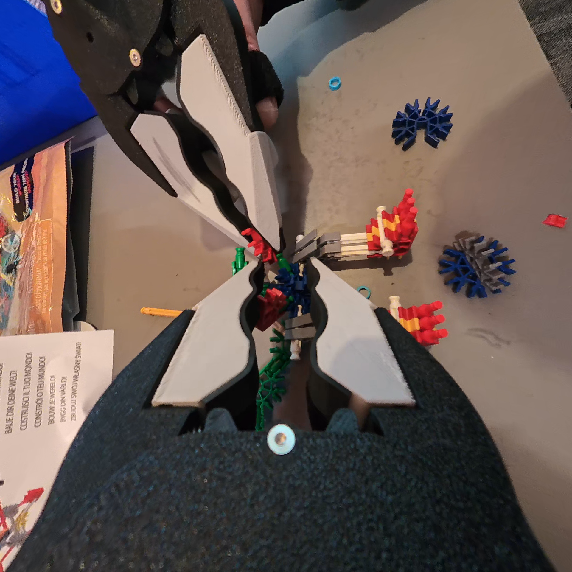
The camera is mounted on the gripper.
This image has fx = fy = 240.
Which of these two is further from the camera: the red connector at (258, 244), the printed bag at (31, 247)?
the printed bag

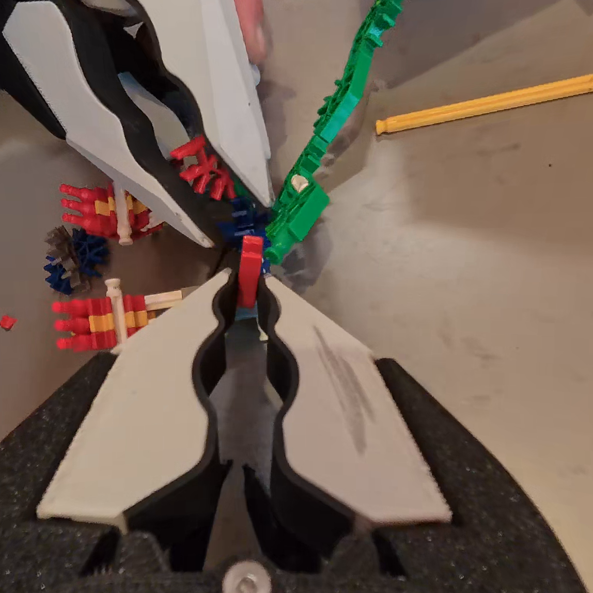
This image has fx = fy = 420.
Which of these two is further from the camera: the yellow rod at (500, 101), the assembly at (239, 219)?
the yellow rod

